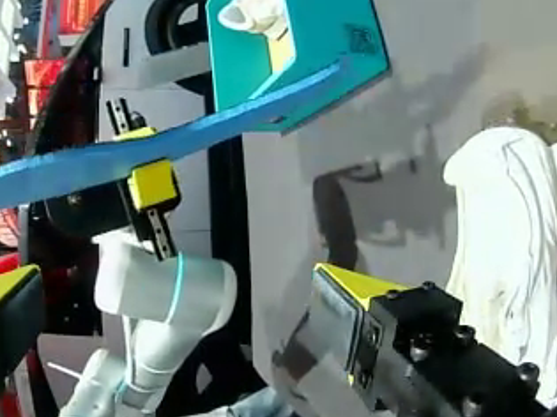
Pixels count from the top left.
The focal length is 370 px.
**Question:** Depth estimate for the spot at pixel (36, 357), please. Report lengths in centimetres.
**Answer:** Measured from the camera, the spot at pixel (36, 357) is 219.2 centimetres away.

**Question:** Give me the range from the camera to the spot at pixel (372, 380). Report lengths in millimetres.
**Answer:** The depth of the spot at pixel (372, 380) is 88 millimetres.

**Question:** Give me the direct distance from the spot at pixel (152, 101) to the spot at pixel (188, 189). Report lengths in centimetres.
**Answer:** A straight line from the spot at pixel (152, 101) to the spot at pixel (188, 189) would be 69.4 centimetres long.

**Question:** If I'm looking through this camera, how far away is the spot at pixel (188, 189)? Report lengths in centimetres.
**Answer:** The depth of the spot at pixel (188, 189) is 261.4 centimetres.

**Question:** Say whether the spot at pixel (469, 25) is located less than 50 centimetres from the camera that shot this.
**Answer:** Yes.

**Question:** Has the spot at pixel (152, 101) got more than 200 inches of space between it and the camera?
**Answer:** No.

